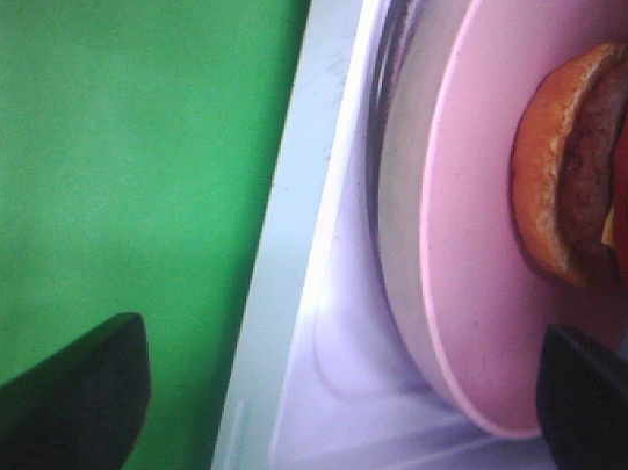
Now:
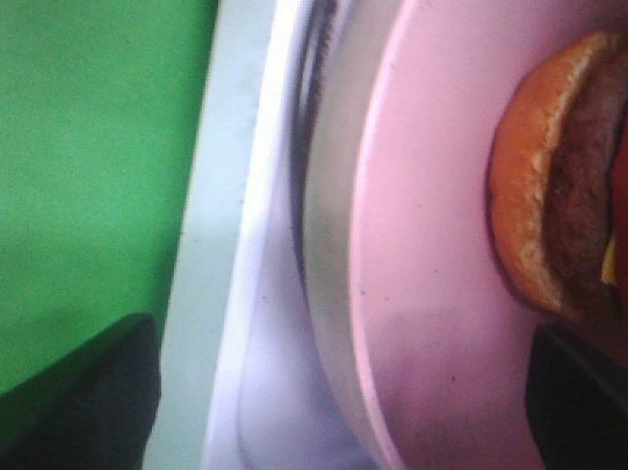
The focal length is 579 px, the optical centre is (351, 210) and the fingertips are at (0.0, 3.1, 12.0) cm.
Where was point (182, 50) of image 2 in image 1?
[276, 43]
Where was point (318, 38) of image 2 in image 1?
[393, 37]
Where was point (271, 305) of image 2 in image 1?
[342, 243]
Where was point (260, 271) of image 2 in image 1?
[337, 215]
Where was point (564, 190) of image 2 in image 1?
[575, 167]
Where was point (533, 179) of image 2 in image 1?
[550, 158]
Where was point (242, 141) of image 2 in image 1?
[329, 111]
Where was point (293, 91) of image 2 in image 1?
[370, 80]
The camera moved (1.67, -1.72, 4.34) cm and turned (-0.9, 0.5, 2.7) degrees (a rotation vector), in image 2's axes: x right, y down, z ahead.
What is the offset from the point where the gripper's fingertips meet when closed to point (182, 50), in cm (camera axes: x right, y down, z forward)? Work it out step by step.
Match in image 1: (276, 43)
Lens distortion: small
Without the rotation = (276, 43) rotated by (0.9, -0.5, -2.7) degrees = (262, 37)
Shift in x = 262 - 182 = 80 px
Pixels from centre = 262 - 351 = -89 px
Depth = (focal length * move right - pixels from centre * move ahead) / shift = (579 * 1.67 - (-89) * 4.34) / 80 = (966.93 - (-386.26)) / 80 = 1353.19 / 80 = 16.9 cm
Right of the camera = (x - centre x) * depth / focal length = (182 - 351) * 16.9 / 579 = -4.9 cm
Down from the camera = (y - centre y) * depth / focal length = (50 - 210) * 16.9 / 579 = -4.7 cm
Offset = (right, down, depth) - fingertips = (-4.9, -4.7, 16.9) - (0.0, 3.1, 12.0) = (-4.9, -7.8, 4.9) cm
Between the fingers? no
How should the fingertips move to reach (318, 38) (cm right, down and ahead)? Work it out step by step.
Match in image 1: (393, 37)
Lens distortion: small
Without the rotation = (393, 37) rotated by (0.9, -0.5, -2.7) degrees = (380, 25)
Shift in x = 380 - 318 = 62 px
Pixels from centre = 380 - 351 = 29 px
Depth = (focal length * move right - pixels from centre * move ahead) / shift = (579 * 1.67 - 29 * 4.34) / 62 = (966.93 - 125.86) / 62 = 841.07 / 62 = 13.6 cm
Right of the camera = (x - centre x) * depth / focal length = (318 - 351) * 13.6 / 579 = -0.8 cm
Down from the camera = (y - centre y) * depth / focal length = (38 - 210) * 13.6 / 579 = -4.0 cm
Offset = (right, down, depth) - fingertips = (-0.8, -4.0, 13.6) - (0.0, 3.1, 12.0) = (-0.8, -7.1, 1.6) cm
Between the fingers? no
